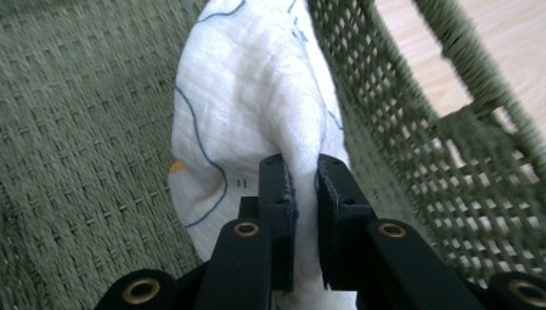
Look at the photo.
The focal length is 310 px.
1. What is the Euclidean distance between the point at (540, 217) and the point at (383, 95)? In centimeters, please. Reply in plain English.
Somewhere around 11.1 centimetres.
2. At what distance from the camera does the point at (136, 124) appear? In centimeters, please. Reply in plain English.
It's about 22.1 centimetres away.
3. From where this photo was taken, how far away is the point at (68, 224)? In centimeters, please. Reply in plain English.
That's 20.0 centimetres.
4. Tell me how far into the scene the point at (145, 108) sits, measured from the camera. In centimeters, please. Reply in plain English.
Roughly 22.5 centimetres from the viewpoint.
